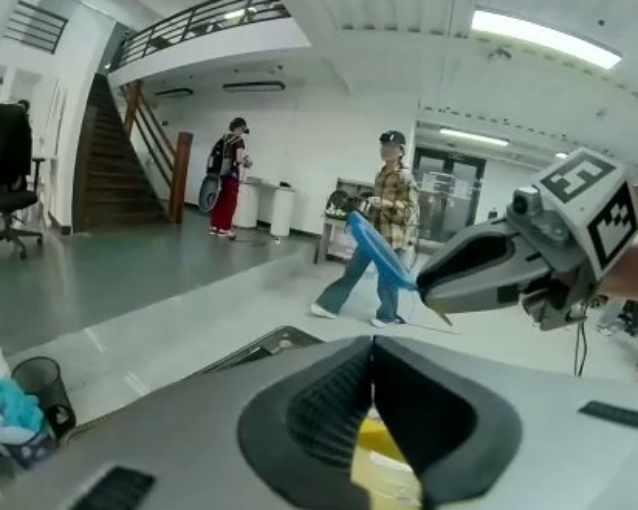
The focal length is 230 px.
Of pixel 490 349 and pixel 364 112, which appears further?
pixel 364 112

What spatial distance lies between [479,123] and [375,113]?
190.9cm

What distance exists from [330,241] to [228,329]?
7.169 feet

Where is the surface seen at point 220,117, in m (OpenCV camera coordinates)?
(-1.972, -2.522, 3.976)

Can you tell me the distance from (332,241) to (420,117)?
2.672 metres

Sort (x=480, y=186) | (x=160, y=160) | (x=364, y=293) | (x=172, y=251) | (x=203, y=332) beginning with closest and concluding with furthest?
(x=203, y=332), (x=172, y=251), (x=364, y=293), (x=160, y=160), (x=480, y=186)

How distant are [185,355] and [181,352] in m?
0.034

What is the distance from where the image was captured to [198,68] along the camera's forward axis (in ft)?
9.397

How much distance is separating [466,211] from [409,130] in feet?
8.454

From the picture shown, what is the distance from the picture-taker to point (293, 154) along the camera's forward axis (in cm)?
361.2

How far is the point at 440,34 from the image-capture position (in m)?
1.483

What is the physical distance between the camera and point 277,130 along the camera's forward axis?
11.928 ft

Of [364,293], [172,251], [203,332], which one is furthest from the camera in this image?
[364,293]

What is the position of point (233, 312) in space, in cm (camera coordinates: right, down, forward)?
(-71.2, 47.5, 195.0)

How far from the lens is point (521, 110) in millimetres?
2224

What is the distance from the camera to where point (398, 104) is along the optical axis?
9.604ft

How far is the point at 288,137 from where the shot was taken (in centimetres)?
359.1

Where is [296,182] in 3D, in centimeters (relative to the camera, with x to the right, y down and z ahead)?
(-38.4, -115.4, 367.5)

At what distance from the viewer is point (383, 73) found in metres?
2.559

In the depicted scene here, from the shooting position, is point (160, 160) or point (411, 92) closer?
point (411, 92)

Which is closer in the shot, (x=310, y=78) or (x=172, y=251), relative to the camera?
(x=172, y=251)

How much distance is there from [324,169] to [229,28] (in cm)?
249.1

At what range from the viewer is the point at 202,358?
4.565ft
